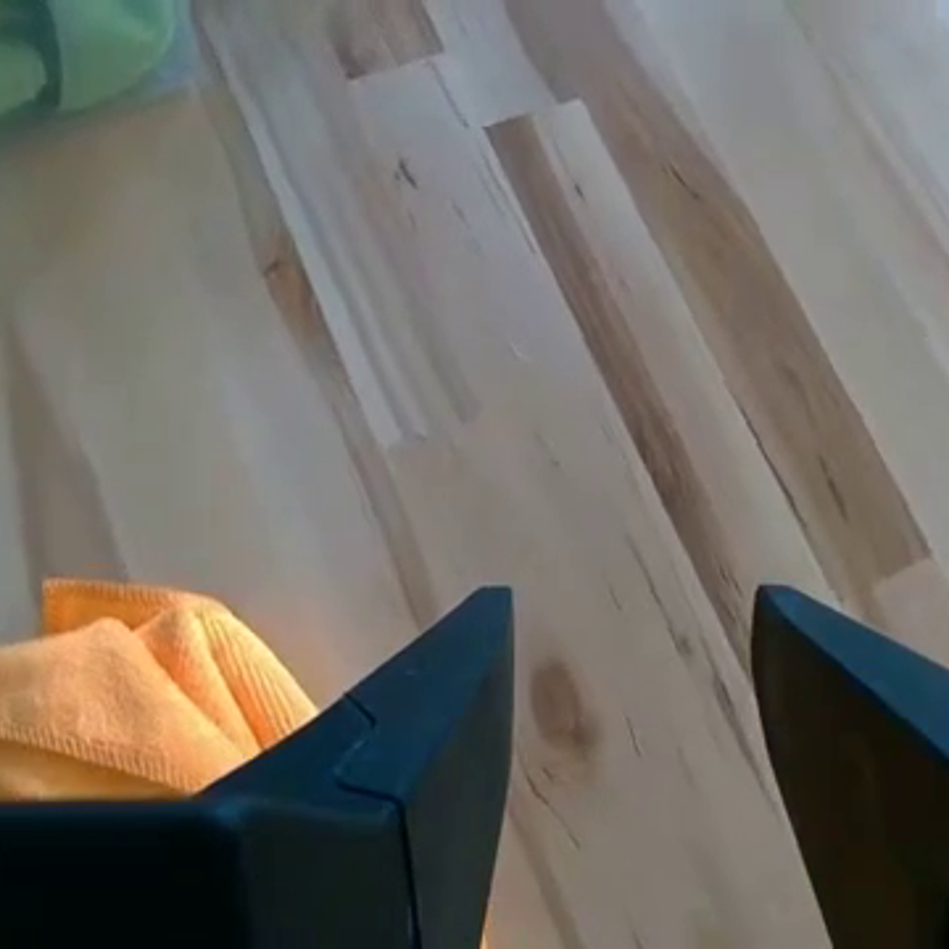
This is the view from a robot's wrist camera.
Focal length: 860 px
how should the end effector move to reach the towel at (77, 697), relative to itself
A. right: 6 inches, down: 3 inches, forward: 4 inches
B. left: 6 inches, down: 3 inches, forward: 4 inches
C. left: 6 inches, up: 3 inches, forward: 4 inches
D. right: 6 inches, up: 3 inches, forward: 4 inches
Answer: B. left: 6 inches, down: 3 inches, forward: 4 inches
